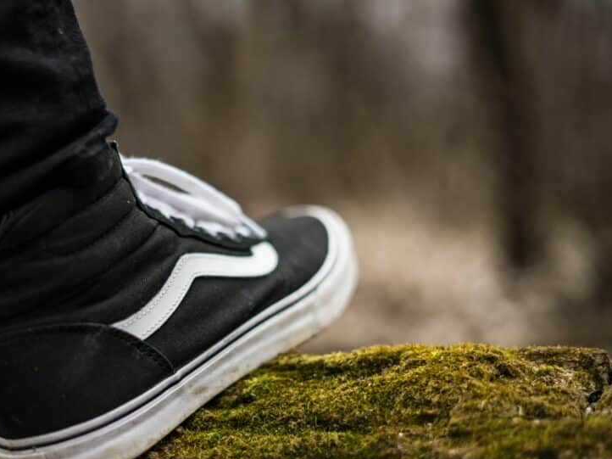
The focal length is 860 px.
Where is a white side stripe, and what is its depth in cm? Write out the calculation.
Location: (187, 277)
Edges: (116, 327), (271, 245)
Size in pixels = √((271 - 116)² + (327 - 245)²) = 175 px
True size ≈ 11.6 cm
Distance = focal length · true size / size in pixels = 860 · 11.6 / 175 = 57.0 cm
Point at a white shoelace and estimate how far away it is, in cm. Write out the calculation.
Location: (188, 199)
Edges: (121, 160), (264, 237)
Size in pixels = √((264 - 121)² + (237 - 160)²) = 162 px
True size ≈ 11.7 cm
Distance = focal length · true size / size in pixels = 860 · 11.7 / 162 = 62.1 cm
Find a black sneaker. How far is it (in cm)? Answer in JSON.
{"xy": [134, 315], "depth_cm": 53.2}
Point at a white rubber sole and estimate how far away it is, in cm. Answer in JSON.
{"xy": [191, 381], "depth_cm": 55.9}
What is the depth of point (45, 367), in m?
0.50
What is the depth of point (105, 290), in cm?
52.1
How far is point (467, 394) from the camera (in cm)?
51.1
